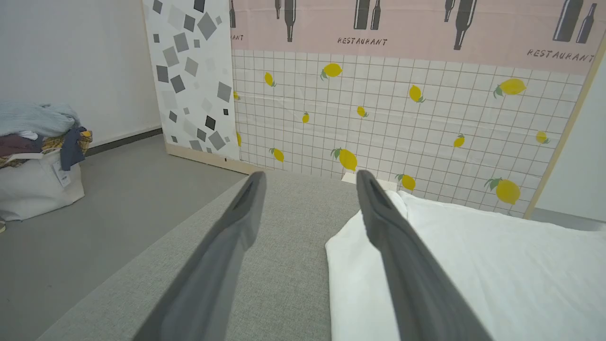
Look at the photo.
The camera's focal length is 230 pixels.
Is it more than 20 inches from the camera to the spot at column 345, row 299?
nope

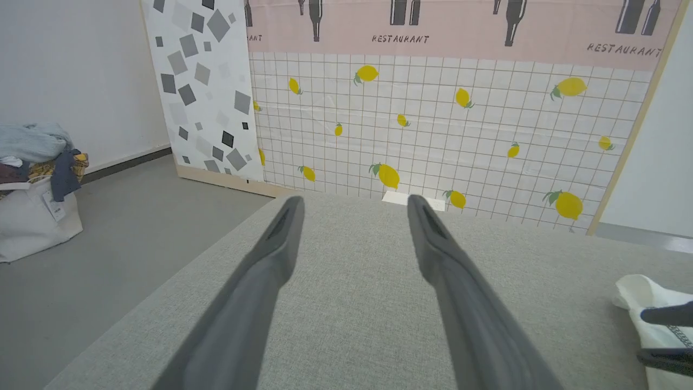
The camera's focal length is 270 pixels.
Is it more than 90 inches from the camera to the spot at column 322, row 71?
nope

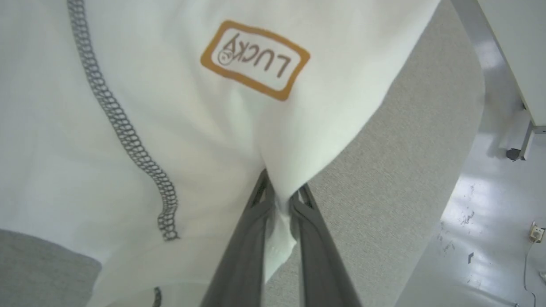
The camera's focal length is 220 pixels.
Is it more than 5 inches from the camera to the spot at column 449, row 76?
yep

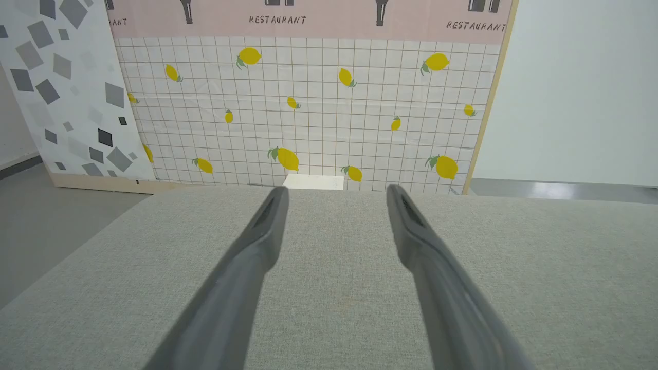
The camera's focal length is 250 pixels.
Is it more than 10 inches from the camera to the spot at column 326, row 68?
yep

